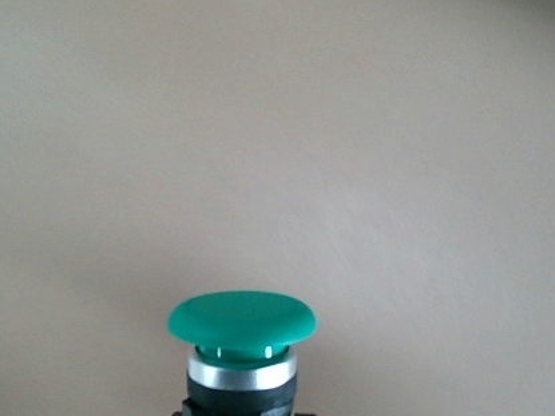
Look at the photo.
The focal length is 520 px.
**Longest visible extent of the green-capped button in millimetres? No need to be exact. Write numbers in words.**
thirty-nine millimetres

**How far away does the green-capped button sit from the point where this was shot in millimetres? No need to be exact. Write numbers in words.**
one hundred thirty-three millimetres

